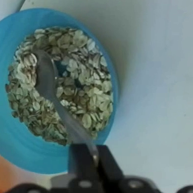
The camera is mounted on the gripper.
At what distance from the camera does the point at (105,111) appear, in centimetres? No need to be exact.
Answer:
28 cm
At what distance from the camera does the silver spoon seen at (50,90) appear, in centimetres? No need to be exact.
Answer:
27 cm
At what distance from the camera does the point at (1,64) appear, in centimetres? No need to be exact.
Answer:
28 cm
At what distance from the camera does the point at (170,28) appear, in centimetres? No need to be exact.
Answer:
27 cm
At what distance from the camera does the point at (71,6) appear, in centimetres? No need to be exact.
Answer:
29 cm
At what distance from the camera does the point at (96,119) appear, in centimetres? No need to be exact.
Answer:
28 cm
